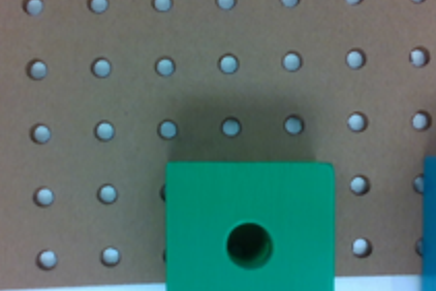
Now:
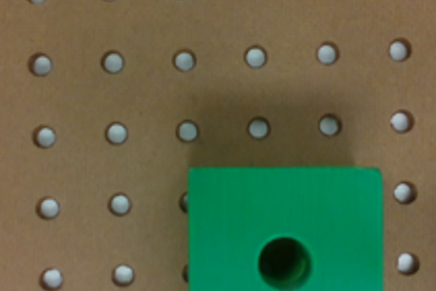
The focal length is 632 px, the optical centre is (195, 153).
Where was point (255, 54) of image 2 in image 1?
[228, 62]
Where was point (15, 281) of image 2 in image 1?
[14, 261]
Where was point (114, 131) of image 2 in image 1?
[103, 128]
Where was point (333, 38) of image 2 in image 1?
[297, 47]
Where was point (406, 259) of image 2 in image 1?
[360, 243]
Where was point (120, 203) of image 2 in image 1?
[108, 193]
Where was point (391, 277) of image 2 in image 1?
[347, 259]
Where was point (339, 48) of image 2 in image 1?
[303, 56]
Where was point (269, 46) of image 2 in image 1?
[240, 54]
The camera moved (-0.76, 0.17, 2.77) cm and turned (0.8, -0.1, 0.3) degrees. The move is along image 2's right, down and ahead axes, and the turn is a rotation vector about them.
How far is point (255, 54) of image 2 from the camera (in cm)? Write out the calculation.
Match in image 1: (228, 62)
Lens distortion: small
With the camera's turn undone = (228, 62) rotated by (-0.8, 0.1, -0.3) degrees = (229, 71)
Disparity in x = 229 - 255 = -26 px
Pixels from centre = 229 - 195 = 34 px
Depth = (focal length * move right - pixels from centre * move ahead) / disparity = (632 * (-0.76) - 34 * 2.77) / (-26) = (-480.32 - 94.18) / (-26) = -574.5 / (-26) = 22.1 cm
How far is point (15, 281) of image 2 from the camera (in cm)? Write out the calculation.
Match in image 1: (14, 261)
Lens distortion: small
With the camera's turn undone = (14, 261) rotated by (-0.8, 0.1, -0.3) degrees = (15, 271)
Disparity in y = 271 - 281 = -10 px
Pixels from centre = 271 - 153 = 118 px
Depth = (focal length * move down - pixels from centre * move ahead) / disparity = (632 * 0.17 - 118 * 2.77) / (-10) = (107.44 - 326.86) / (-10) = -219.42 / (-10) = 21.9 cm
